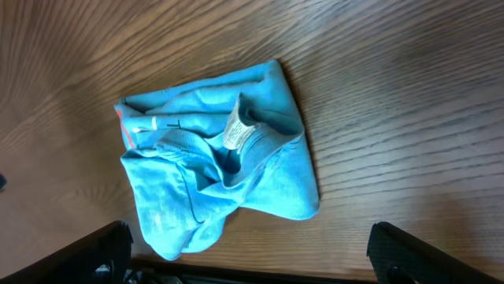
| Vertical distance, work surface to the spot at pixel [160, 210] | 3in. |
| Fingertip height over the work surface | 6in. |
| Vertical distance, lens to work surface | 8in. |
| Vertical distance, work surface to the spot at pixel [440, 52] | 0in. |
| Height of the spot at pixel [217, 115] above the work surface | 1in. |
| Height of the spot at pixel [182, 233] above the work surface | 3in. |
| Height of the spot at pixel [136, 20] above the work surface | 0in. |
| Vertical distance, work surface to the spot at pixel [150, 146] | 2in. |
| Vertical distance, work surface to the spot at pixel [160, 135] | 2in. |
